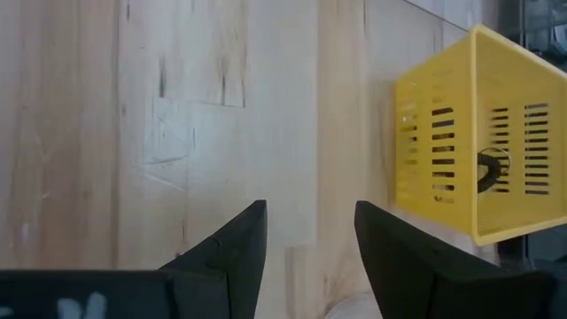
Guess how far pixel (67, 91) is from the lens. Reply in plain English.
Looks like 102 mm.

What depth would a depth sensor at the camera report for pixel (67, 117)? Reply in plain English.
Pixel (67, 117) sits about 102 mm away.

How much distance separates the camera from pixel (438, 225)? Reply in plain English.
I'd estimate 225 mm.

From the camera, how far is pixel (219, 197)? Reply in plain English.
Its depth is about 131 mm.

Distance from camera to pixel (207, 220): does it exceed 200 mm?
no

